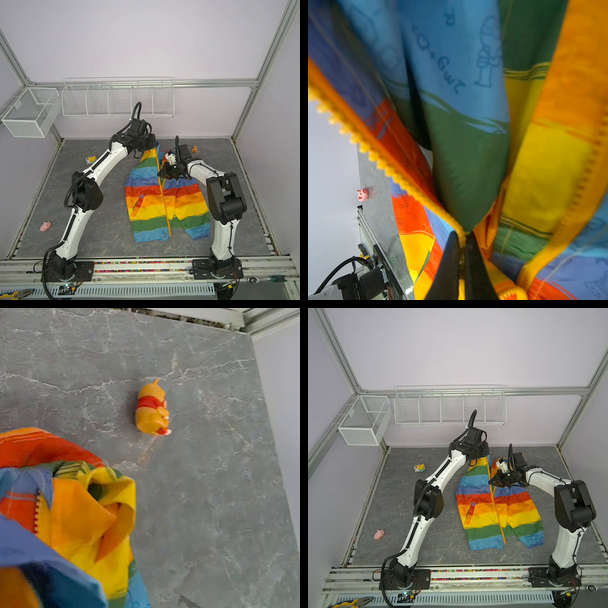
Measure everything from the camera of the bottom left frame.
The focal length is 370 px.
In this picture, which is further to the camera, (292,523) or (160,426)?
(292,523)

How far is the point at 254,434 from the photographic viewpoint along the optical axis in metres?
0.555

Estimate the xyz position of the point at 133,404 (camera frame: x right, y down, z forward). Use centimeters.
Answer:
(-1.9, -5.2, 39.4)

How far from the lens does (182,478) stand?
432 millimetres

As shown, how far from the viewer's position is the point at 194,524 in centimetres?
43.3

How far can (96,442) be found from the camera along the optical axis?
0.349 meters

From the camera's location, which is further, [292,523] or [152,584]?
[292,523]

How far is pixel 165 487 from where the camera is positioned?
41.0 cm

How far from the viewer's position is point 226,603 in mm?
452

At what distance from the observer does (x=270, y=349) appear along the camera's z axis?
59.2 cm

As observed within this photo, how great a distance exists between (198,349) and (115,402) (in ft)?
0.554

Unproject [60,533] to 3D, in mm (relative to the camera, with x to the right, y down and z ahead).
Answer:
(-53, 42, 218)

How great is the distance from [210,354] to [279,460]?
0.575ft

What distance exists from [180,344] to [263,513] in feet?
0.735

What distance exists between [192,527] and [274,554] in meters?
0.156

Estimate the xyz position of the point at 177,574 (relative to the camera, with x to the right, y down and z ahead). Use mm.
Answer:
(22, 107, 403)

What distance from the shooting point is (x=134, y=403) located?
395 mm

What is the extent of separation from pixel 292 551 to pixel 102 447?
1.079 feet

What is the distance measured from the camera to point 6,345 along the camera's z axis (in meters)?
0.289

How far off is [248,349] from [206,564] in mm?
299
